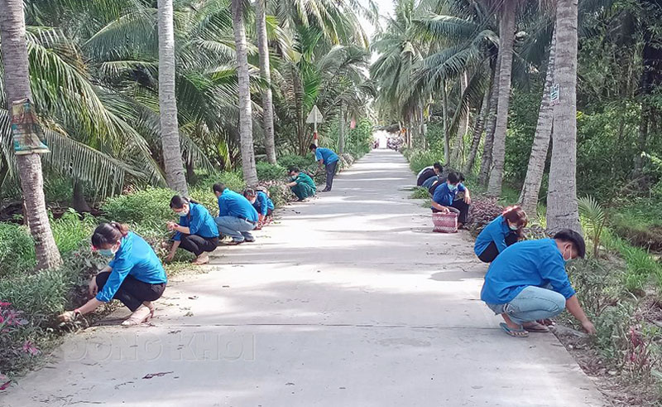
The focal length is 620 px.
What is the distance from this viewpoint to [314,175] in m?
22.3

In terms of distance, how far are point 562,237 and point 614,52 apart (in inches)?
553

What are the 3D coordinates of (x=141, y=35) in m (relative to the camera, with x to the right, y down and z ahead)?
(-4.67, -4.15, 15.38)

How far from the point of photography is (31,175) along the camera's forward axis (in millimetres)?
6406

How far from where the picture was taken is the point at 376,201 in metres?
17.2

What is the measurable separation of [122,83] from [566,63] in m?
12.1

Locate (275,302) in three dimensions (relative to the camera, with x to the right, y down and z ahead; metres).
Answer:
(-0.62, 1.11, 7.00)

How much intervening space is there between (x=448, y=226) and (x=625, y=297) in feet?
17.4

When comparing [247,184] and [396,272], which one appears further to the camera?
[247,184]

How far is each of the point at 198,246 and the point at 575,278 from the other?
506cm

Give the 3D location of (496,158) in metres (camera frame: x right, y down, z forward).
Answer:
(4.23, -1.14, 15.93)

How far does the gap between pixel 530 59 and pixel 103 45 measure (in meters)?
12.9

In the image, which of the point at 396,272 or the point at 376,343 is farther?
the point at 396,272

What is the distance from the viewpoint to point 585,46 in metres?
17.6

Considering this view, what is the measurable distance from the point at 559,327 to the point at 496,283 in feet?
2.99

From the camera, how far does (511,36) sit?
16.3 metres

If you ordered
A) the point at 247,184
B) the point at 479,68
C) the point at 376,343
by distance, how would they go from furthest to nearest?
1. the point at 479,68
2. the point at 247,184
3. the point at 376,343

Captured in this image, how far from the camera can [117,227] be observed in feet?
19.8

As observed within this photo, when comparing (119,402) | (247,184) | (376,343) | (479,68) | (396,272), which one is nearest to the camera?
(119,402)

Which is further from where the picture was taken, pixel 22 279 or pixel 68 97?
pixel 68 97

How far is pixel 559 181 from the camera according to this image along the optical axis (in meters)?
8.38

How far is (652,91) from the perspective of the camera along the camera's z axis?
1730 cm

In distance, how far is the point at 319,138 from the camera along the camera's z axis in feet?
96.6
